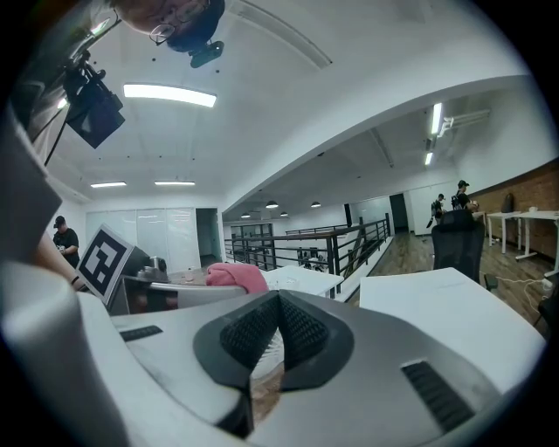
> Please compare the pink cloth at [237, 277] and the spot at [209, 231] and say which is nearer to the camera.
The pink cloth at [237, 277].
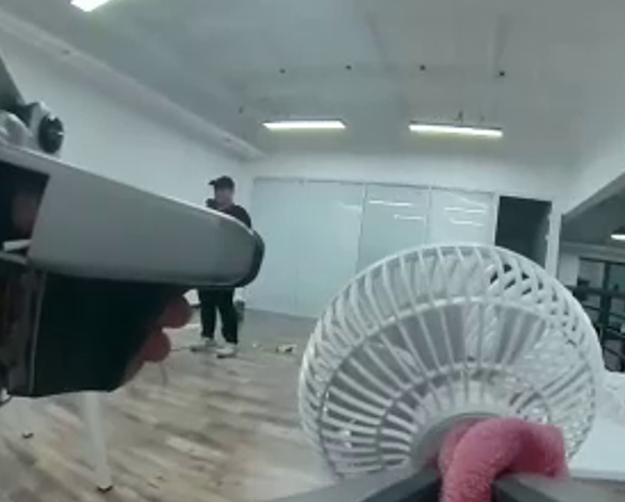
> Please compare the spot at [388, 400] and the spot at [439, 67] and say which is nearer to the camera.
The spot at [388, 400].
